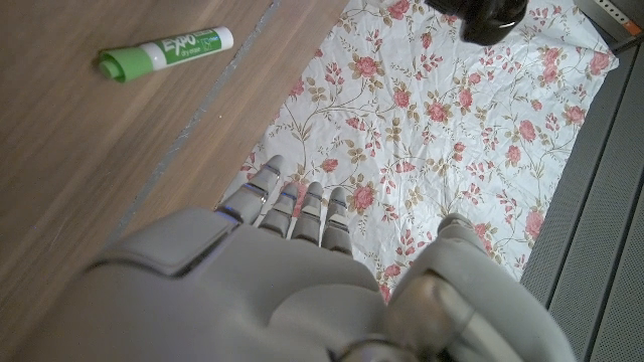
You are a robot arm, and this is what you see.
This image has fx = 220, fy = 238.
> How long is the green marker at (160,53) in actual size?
0.115 meters
